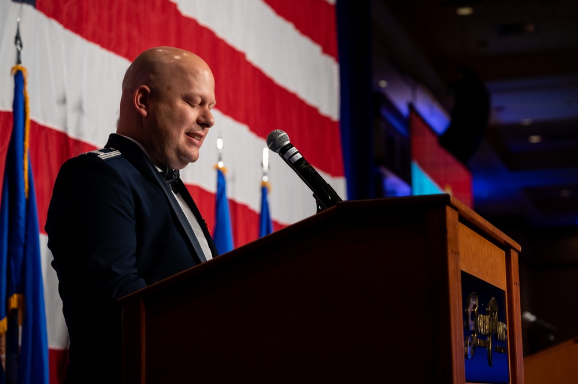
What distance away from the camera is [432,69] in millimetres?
17875

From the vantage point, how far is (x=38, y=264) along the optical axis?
4043 mm

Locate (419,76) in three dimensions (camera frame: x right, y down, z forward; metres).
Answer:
(1.58, -1.40, 17.89)

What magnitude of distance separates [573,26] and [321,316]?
14.0 meters

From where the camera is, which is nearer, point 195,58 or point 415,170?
point 195,58

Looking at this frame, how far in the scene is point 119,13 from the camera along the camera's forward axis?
5.08m

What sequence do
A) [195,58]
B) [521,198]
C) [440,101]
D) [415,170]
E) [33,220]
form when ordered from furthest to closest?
[521,198]
[440,101]
[415,170]
[33,220]
[195,58]

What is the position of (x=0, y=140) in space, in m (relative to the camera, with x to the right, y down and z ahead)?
(-0.79, -0.14, 4.05)

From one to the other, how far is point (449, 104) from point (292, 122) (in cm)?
1310

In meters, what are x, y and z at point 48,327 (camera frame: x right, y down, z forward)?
(-0.69, 0.39, 4.24)

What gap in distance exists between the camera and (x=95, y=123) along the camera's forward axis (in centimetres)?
473

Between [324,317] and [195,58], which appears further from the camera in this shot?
[195,58]

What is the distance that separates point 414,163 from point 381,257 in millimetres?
13454

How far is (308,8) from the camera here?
799 cm

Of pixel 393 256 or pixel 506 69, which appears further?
pixel 506 69

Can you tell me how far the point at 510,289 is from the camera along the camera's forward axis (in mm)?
3004

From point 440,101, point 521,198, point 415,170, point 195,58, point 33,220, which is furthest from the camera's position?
point 521,198

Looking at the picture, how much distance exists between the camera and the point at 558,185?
91.4ft

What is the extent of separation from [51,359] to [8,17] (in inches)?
38.3

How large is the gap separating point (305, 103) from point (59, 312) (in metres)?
3.48

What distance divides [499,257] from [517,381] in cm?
31

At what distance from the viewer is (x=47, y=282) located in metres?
4.26

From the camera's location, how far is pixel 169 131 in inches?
132
